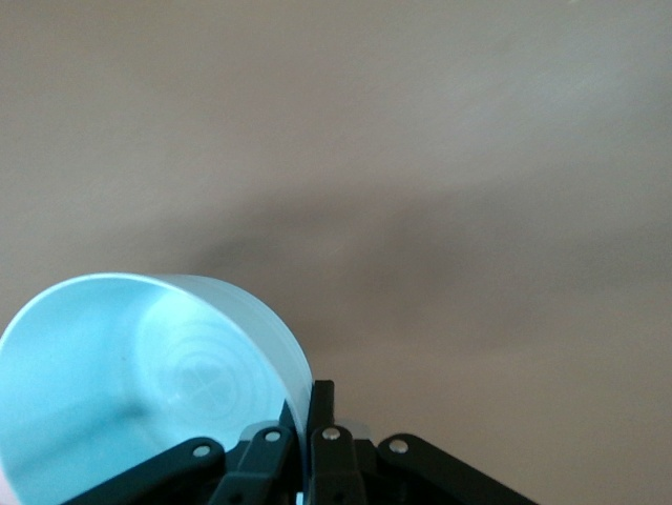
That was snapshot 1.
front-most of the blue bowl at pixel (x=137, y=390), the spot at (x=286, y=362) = The spot at (x=286, y=362)
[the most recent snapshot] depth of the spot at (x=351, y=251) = 274mm
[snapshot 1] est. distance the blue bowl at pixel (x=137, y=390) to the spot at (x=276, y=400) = 68mm
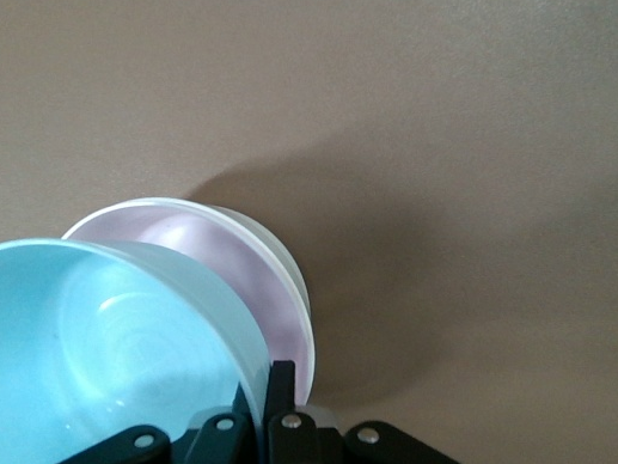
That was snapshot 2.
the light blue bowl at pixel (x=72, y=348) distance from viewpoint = 184mm
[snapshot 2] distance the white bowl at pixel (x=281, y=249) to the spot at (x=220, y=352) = 54mm
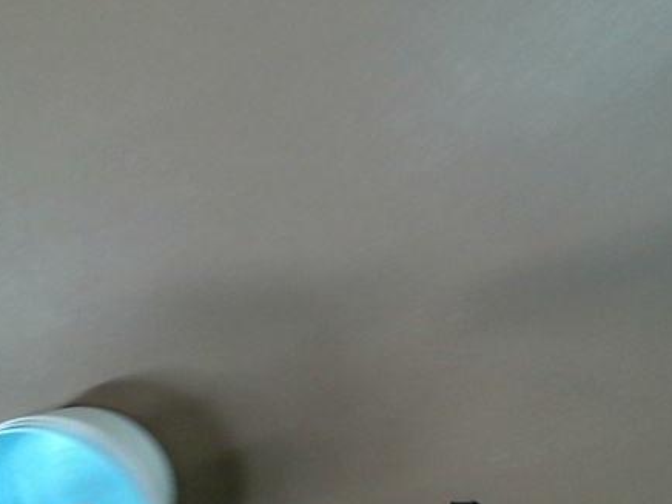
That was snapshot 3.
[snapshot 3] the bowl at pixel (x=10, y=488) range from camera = 289mm
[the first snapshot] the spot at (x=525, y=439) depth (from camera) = 285mm
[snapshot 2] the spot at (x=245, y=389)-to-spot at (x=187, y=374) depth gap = 49mm
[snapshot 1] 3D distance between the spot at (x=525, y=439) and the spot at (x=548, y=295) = 105mm
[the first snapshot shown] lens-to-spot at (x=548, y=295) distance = 268mm
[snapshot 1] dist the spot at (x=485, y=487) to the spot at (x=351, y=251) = 191mm
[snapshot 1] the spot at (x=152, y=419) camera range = 192mm
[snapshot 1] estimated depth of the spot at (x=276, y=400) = 181mm
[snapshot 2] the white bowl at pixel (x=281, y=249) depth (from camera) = 209mm
